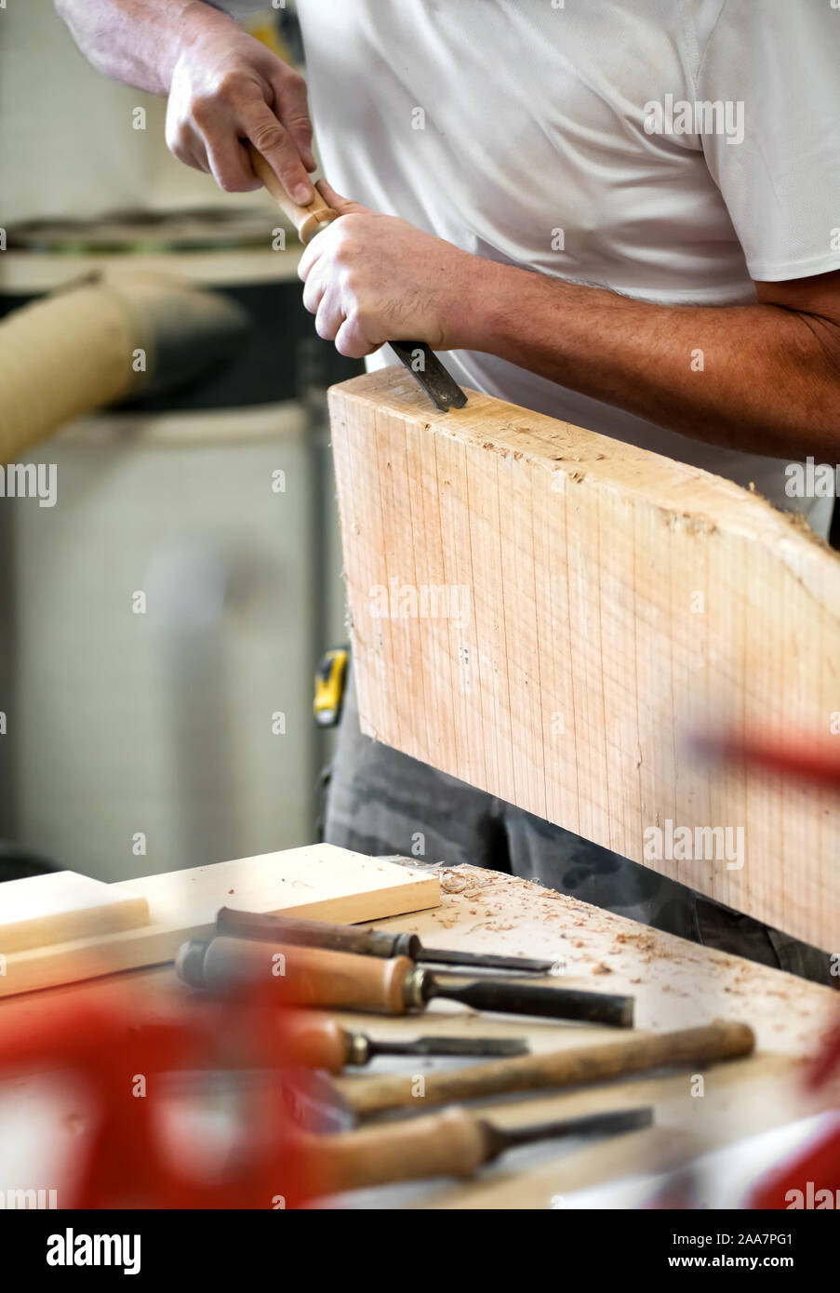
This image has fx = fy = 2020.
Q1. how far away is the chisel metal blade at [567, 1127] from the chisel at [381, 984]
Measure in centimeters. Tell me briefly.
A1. About 17.1 cm.

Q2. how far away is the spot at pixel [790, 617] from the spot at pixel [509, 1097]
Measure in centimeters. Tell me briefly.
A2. About 32.6 cm.

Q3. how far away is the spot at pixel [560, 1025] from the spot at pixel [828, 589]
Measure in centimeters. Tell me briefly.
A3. About 30.4 cm.

